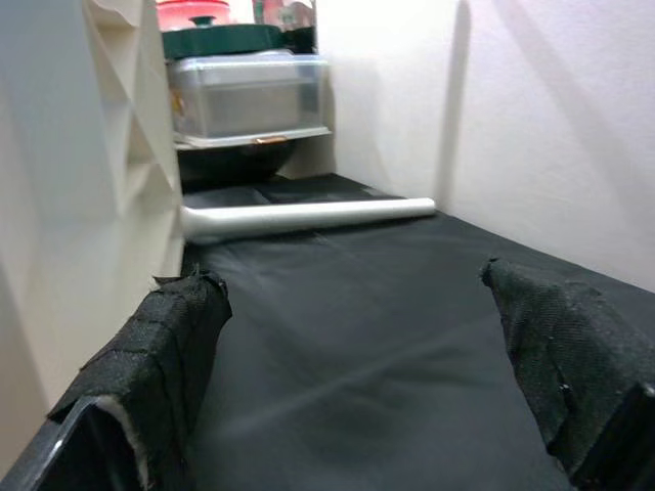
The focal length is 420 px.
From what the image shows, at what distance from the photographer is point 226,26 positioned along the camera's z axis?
2.668 ft

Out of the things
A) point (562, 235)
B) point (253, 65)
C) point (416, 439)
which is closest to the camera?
point (416, 439)

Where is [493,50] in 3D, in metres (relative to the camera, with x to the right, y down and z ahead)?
(0.234, -0.284, 0.587)

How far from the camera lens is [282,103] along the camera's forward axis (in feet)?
2.826

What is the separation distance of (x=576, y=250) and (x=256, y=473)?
0.484 metres

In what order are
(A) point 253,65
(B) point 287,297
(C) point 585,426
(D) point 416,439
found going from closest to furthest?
1. (C) point 585,426
2. (D) point 416,439
3. (B) point 287,297
4. (A) point 253,65

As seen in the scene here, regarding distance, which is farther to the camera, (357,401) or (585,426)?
(357,401)

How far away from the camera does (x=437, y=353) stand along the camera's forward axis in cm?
35.5

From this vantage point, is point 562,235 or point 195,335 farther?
point 562,235

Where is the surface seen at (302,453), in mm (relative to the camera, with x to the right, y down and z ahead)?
(-17, 130, 266)

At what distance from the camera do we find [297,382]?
0.328 metres

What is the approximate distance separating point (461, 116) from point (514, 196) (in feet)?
0.524

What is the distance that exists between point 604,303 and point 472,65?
2.111ft

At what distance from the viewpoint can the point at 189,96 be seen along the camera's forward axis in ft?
2.748

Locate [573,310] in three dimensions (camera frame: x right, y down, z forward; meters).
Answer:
(0.043, 0.011, 0.073)

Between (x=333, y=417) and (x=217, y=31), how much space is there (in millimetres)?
786

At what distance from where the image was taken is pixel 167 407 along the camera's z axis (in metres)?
0.070

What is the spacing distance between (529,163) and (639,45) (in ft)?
0.585

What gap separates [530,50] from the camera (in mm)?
538

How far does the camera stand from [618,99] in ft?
1.509

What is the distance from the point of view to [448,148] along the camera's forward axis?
0.707 metres

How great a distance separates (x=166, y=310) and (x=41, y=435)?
0.99 inches

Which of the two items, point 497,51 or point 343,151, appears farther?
point 343,151
